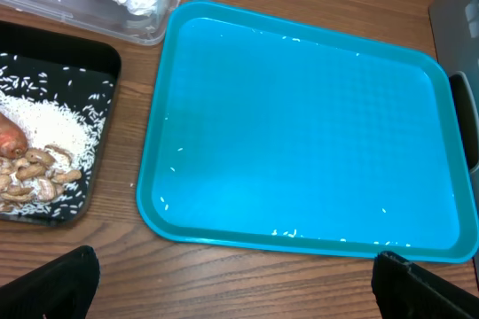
Operator: Q: lateral offset of the black tray seen at 47,50 from the end effector's fingertips. Report lengths in mm.
Robot: 200 millimetres to the left
Operator: Measured only along the gripper's pointing direction, how far away from the fingertips is the black tray seen at 47,50 in mm?
Robot: 250 millimetres
Operator: If you want to line up with the carrot seen at 2,133, is it a left or a right move?
Robot: Left
Operator: How much does the wrist need to advance for the fingertips to be even with the carrot seen at 2,133 in mm?
Robot: 168 millimetres
Operator: My camera shows the black tray seen at 47,50; should I move up or down in this frame to point straight at it?
Robot: Up
